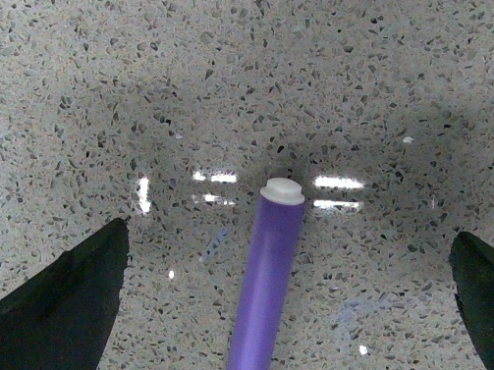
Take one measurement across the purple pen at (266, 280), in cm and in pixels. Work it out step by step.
Physical span ≈ 1.5 cm
Edge pixels: (244, 276), (287, 284)
Apparent span = √((287 - 244)² + (284 - 276)²) = 44 px
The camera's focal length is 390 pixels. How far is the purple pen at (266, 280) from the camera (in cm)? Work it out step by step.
Depth = focal length × physical span / apparent span = 390 × 1.5 / 44 = 13.3 cm
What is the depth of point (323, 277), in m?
0.135
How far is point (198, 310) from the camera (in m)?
0.138
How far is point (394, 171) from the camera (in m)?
0.130
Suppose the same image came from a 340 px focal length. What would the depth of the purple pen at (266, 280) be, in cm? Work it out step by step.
Depth = focal length × physical span / apparent span = 340 × 1.5 / 44 = 11.6 cm
